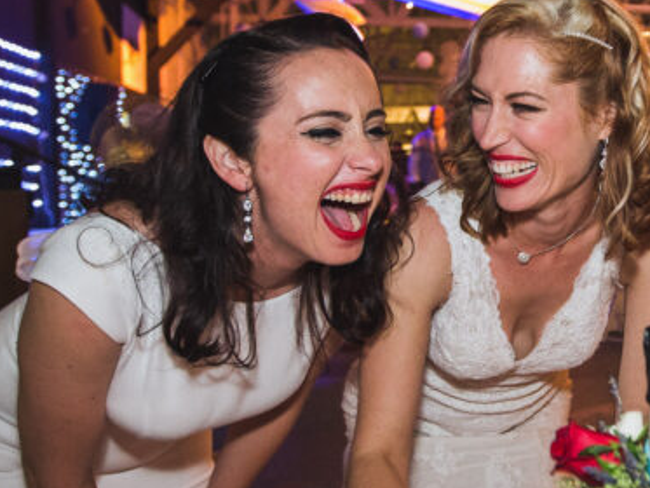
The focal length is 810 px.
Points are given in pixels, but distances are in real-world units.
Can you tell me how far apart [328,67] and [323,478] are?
288cm

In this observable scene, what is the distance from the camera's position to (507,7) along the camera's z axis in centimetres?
172

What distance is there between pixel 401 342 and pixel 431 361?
1.29 ft

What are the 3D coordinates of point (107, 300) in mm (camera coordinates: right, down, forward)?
(-393, 106, 1644)

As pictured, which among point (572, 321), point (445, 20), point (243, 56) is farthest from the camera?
point (445, 20)

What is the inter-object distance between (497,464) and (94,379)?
103 cm

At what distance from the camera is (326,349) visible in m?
1.91

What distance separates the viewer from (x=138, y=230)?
1772 mm

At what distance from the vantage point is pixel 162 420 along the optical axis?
71.5 inches

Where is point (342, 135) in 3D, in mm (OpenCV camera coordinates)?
(42, -204, 1541)

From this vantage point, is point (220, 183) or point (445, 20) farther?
point (445, 20)

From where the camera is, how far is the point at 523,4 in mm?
1693

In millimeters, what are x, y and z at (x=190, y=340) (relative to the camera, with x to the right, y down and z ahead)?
(-245, 188, 1662)

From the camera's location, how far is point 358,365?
1864 mm

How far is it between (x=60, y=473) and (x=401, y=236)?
2.69 ft

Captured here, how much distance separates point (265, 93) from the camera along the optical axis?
1567 mm

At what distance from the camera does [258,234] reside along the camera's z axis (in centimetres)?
171

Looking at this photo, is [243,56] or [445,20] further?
[445,20]

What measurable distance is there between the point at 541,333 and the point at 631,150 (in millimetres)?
518

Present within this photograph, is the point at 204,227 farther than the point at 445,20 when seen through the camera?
No

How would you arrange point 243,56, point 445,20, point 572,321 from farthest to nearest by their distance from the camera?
point 445,20, point 572,321, point 243,56

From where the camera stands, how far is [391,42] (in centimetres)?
2504

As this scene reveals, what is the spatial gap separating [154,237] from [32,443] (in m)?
0.45
